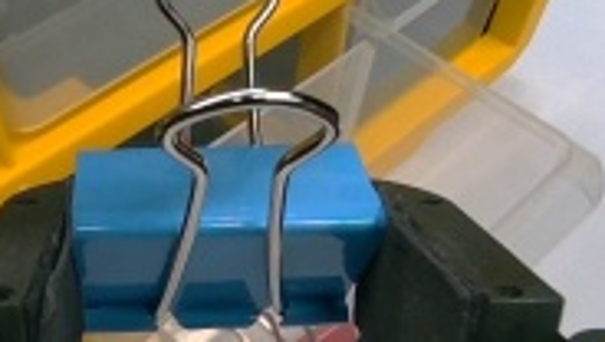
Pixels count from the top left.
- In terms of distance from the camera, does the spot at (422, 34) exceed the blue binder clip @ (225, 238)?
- yes
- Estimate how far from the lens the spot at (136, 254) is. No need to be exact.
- Maybe 8 centimeters.
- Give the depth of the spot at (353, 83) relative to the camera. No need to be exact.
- The depth is 24 centimeters.
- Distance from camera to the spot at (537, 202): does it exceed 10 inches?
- no
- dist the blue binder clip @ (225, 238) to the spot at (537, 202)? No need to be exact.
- Approximately 12 centimeters.
